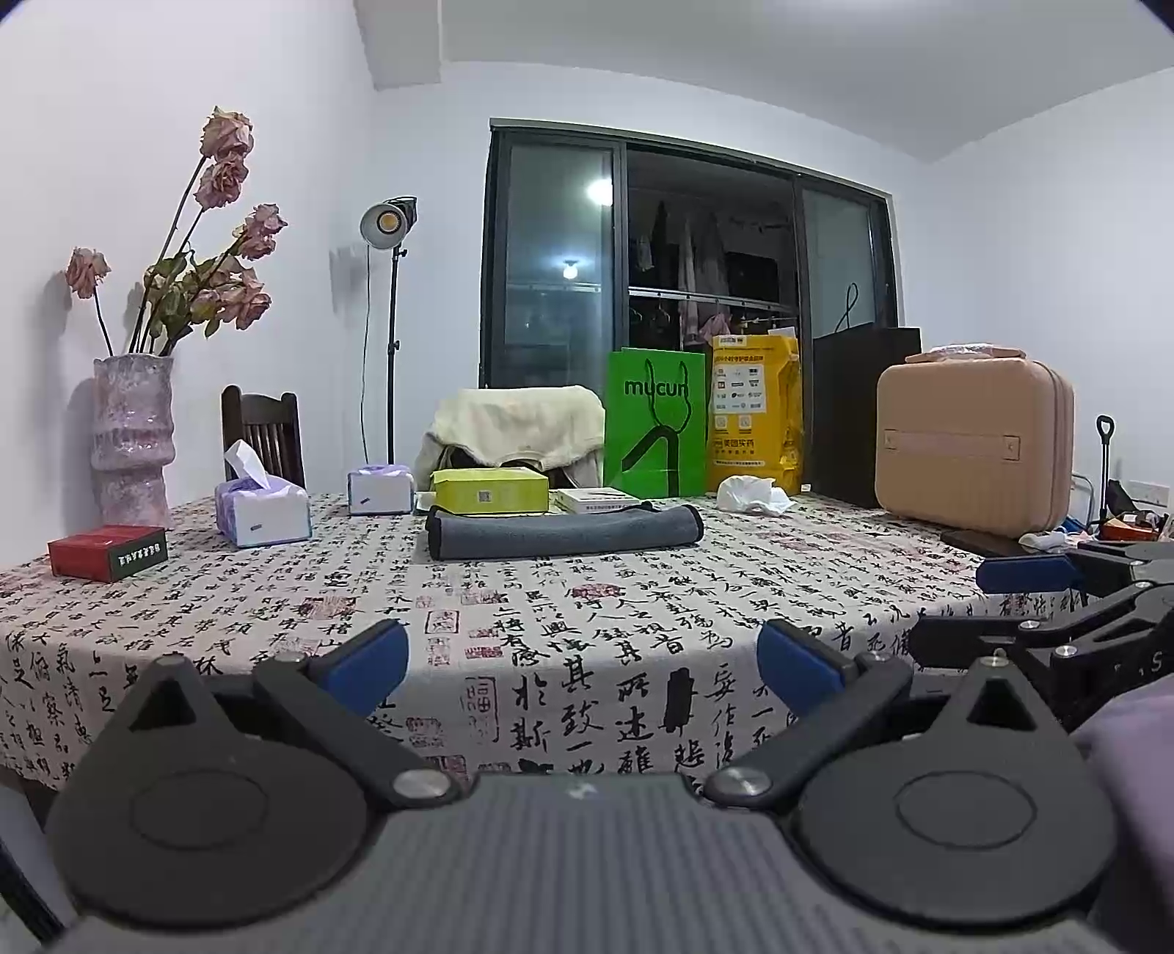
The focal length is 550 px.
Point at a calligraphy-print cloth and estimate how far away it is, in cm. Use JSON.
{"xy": [587, 624], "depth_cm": 36.3}
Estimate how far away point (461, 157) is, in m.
2.161
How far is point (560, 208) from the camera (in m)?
2.376
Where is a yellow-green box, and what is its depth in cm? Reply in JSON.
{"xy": [489, 489], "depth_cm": 79.6}
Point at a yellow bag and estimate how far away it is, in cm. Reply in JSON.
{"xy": [756, 410], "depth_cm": 98.6}
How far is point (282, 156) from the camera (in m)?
1.147
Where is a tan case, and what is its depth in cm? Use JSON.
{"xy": [976, 448], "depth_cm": 57.8}
